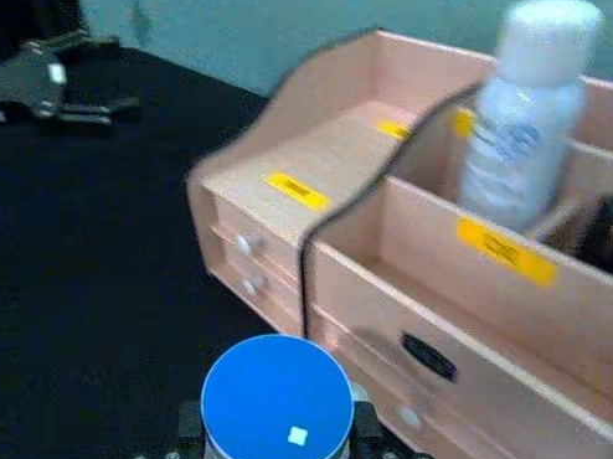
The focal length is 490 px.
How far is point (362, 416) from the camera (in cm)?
14.9
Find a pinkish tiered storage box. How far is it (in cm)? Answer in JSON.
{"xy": [382, 233], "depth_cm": 29.8}
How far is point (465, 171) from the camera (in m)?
0.253
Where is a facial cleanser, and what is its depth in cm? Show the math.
Location: (525, 98)
Edges: (480, 93), (576, 124)
Apparent size = √((576 − 480)² + (124 − 93)²) = 101 px
True size ≈ 4.3 cm
Depth = focal length × true size ÷ apparent size = 490 × 4.3 ÷ 101 = 20.9 cm
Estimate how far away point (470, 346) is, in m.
0.202
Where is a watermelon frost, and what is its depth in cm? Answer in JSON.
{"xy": [277, 418], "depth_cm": 14.6}
